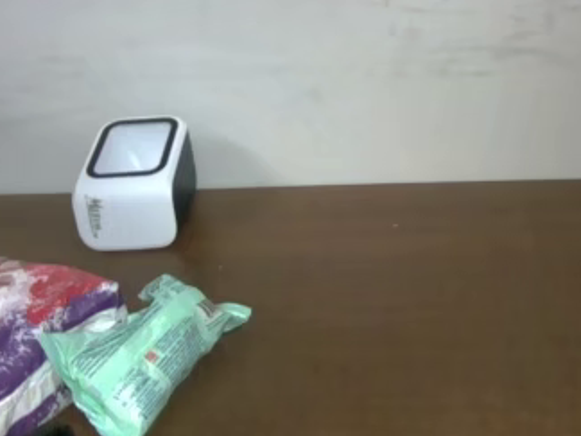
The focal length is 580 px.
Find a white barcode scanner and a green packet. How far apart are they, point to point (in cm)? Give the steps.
White barcode scanner: at (133, 192), depth ≈ 50.7 cm
Green packet: at (122, 366), depth ≈ 32.1 cm
Offset across the image ≈ 13.1 cm
Depth offset = 50.7 − 32.1 = 18.6 cm
Total distance = √(offset across the image² + depth offset²) = √(13.1² + 18.6²) = 22.8 cm
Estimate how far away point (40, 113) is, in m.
0.626
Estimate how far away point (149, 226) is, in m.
0.521
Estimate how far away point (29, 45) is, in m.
0.589
